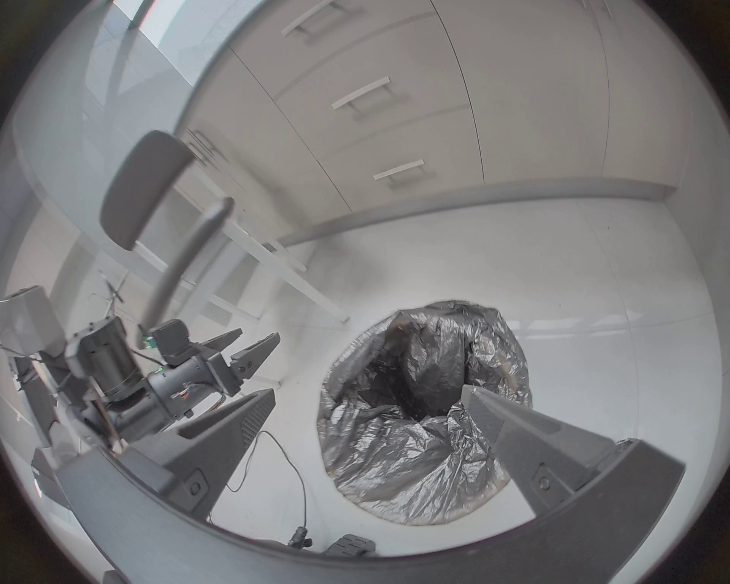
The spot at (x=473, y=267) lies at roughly 49.2 cm from the camera.
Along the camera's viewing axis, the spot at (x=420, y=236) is 64.0 cm out.
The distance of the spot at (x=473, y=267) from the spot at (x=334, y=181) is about 50.8 cm.
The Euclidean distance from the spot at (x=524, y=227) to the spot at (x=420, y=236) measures 33.3 cm.
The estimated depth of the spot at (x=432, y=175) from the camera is 50.5 cm.
